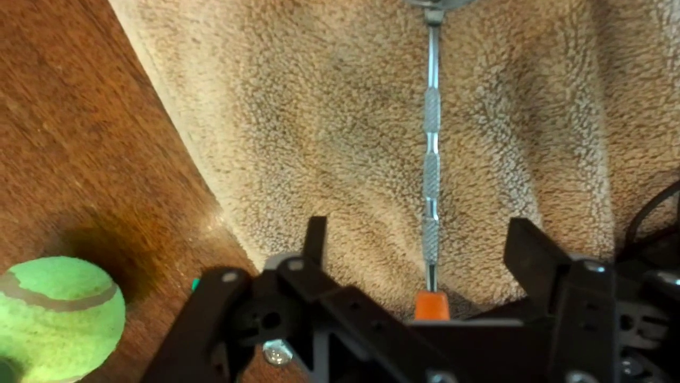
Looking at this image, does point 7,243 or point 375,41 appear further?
point 7,243

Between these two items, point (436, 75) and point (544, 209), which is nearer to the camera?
point (436, 75)

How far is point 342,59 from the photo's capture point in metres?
0.170

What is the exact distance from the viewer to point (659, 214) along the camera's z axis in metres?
0.192

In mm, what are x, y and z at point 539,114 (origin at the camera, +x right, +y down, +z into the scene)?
(88, -35, 175)

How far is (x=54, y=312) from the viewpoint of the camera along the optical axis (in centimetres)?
17.1

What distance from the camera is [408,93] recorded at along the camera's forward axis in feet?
0.576

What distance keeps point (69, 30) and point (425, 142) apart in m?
0.166

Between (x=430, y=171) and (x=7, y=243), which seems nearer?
(x=430, y=171)

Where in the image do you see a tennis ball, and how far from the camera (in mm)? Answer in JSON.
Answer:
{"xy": [59, 319], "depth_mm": 171}

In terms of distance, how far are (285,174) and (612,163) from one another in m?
0.155

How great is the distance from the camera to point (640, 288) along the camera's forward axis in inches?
4.59

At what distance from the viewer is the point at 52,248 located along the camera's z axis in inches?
8.38

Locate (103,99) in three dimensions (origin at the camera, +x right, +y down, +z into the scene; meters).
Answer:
(-0.112, -0.043, 0.182)

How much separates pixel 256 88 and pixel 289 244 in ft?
0.256

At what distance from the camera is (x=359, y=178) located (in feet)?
0.616

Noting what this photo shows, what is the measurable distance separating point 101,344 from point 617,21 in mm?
268

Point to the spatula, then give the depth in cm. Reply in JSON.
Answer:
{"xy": [432, 175], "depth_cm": 18.4}

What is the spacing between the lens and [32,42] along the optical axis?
0.568ft
